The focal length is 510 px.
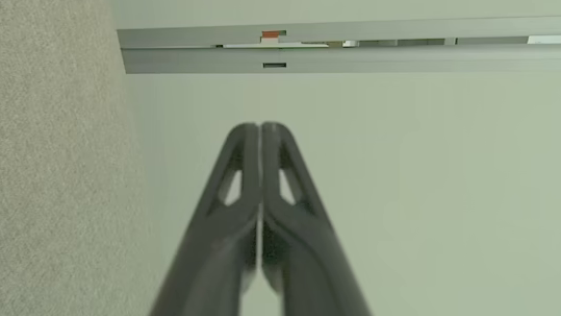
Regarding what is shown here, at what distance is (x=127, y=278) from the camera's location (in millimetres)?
425

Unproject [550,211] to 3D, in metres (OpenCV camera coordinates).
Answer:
(0.438, 0.084, 0.858)

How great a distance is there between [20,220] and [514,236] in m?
0.828

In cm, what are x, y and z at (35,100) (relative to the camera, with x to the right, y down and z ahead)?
(-13.7, -3.2, 27.4)

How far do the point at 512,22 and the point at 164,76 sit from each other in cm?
48.8

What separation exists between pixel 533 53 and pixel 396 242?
379mm

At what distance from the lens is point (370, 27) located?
68.9 cm

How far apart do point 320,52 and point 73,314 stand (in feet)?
1.652

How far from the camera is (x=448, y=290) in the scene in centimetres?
96.7

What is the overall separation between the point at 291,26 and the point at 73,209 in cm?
45.0

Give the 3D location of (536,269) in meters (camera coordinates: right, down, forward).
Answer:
(0.450, 0.193, 0.935)

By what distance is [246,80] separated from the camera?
0.742 meters

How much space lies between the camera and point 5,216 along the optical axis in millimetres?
248

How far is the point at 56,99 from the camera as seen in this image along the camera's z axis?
0.983 ft

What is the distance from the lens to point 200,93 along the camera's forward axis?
756 millimetres

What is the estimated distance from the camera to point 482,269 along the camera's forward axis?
0.934 meters

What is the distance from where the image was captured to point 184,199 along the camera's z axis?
0.878 meters

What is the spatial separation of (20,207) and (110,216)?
13.3 centimetres
